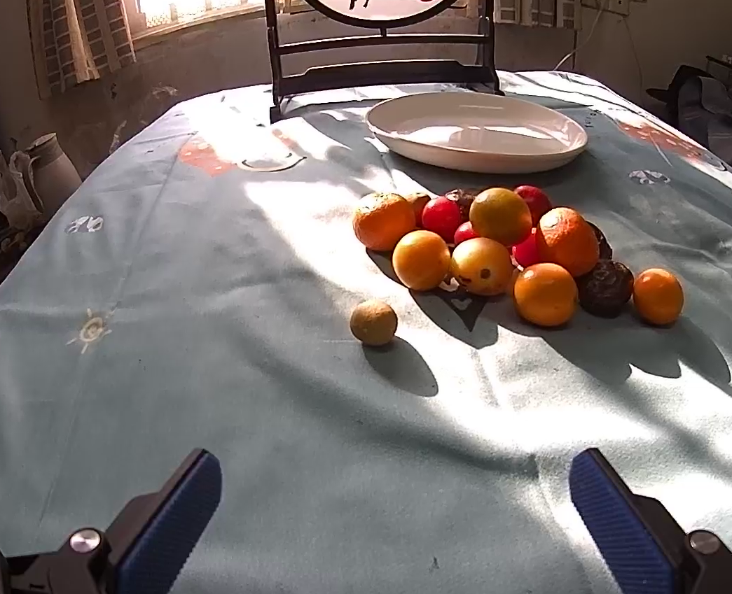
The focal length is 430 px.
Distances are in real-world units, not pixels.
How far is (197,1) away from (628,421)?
1379mm

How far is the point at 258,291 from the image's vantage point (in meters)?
0.287

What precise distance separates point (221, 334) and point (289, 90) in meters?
0.515

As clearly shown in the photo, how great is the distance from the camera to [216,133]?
55.3 cm

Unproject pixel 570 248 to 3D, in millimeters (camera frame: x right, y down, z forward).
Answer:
(121, -31, 235)

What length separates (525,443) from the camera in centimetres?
18.1

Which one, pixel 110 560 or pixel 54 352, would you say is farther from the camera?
pixel 54 352

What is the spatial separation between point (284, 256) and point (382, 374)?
0.134 meters

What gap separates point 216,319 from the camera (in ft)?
0.880

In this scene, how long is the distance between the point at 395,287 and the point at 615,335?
144mm

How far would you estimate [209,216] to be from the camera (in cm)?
37.1

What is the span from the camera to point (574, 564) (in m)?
0.128

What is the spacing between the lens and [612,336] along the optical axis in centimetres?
22.9

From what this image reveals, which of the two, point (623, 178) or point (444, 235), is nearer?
point (444, 235)

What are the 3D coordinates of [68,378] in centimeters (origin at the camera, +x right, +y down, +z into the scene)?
(-20.0, 5.0, 23.4)

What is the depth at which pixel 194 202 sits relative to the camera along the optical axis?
39.5 centimetres

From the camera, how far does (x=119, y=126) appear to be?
1.148 m

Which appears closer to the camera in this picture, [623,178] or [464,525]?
[464,525]

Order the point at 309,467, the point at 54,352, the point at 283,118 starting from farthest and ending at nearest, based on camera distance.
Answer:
1. the point at 283,118
2. the point at 54,352
3. the point at 309,467

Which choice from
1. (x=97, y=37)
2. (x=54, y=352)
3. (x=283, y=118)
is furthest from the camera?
(x=97, y=37)

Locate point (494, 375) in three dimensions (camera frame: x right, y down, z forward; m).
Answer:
(0.068, 0.041, 0.218)

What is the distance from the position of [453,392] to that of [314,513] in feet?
0.304

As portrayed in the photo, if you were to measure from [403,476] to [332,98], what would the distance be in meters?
0.658
